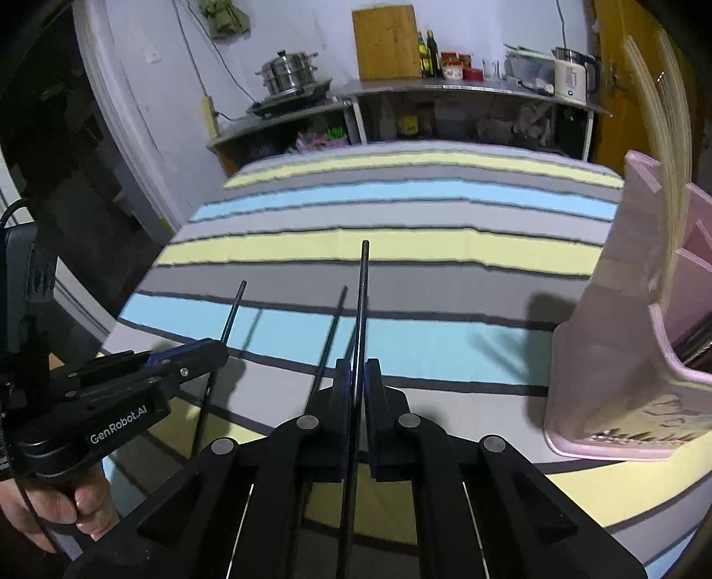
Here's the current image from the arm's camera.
What is the depth value of point column 450, row 381? 16.2 centimeters
depth check: point column 178, row 401 vs point column 569, row 421, which is farther point column 178, row 401
Identify the one closer to the camera: point column 414, row 104 or point column 247, row 369. point column 247, row 369
